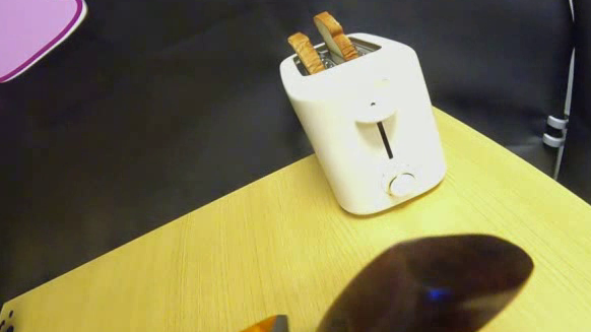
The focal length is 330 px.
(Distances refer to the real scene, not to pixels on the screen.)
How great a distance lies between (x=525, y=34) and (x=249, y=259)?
51.8 centimetres

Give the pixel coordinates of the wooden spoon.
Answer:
[417,309]

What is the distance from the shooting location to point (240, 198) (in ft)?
1.542

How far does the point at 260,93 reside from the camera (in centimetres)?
41.3

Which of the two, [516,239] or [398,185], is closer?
[516,239]

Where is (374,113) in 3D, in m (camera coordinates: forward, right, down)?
(0.258, 0.064, -0.050)

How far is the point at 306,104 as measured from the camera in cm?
26.9

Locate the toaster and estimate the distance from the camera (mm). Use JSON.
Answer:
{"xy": [372, 122], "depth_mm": 261}

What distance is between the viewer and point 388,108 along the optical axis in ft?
0.840

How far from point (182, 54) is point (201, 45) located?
2.5cm

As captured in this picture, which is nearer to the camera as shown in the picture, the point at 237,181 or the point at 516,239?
the point at 516,239

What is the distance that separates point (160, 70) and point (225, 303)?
30.6 cm

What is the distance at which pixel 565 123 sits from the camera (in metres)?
0.412

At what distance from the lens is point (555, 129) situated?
1.426 ft

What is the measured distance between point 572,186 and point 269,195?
542 mm

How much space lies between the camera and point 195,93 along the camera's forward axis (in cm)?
38.2

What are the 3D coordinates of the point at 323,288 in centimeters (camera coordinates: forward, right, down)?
(28.1, 2.4, 12.9)

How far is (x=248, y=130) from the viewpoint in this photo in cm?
43.8

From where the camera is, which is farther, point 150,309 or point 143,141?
point 143,141
